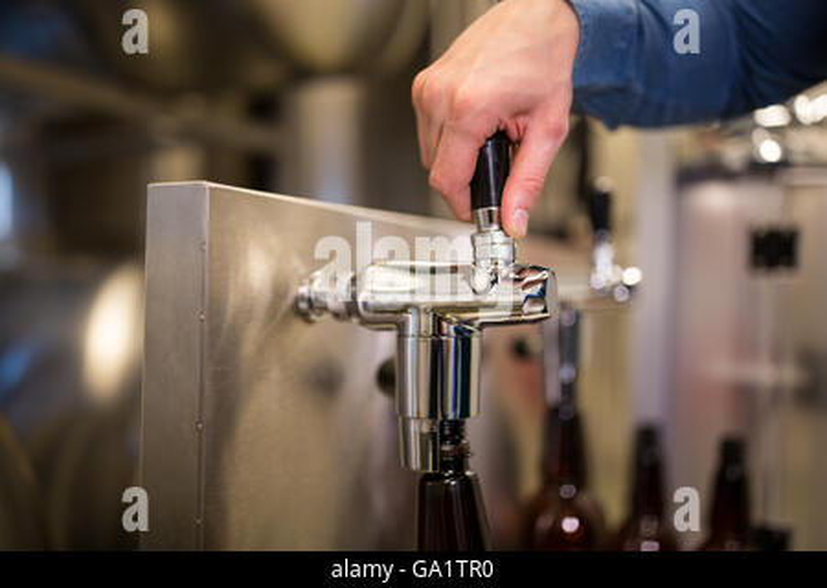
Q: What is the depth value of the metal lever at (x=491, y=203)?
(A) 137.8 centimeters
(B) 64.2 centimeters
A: (B) 64.2 centimeters
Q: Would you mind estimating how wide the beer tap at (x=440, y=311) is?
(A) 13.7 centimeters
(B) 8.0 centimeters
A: (A) 13.7 centimeters
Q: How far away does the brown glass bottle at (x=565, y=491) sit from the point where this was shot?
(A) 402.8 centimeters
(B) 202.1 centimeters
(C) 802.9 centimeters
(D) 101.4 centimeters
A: (D) 101.4 centimeters
